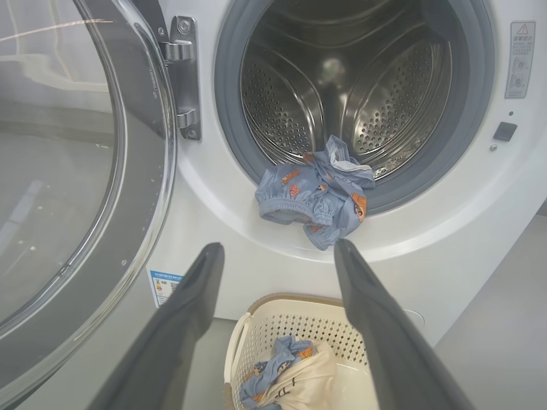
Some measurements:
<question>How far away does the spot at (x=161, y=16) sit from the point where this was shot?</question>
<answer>11.2 inches</answer>
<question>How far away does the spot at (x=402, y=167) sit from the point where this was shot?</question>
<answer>16.5 inches</answer>
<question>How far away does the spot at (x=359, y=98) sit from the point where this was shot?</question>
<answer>26.3 inches</answer>
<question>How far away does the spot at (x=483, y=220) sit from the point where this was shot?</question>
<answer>15.3 inches</answer>
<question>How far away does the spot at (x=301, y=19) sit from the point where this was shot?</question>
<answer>23.1 inches</answer>
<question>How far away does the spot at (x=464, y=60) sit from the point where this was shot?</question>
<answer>12.6 inches</answer>
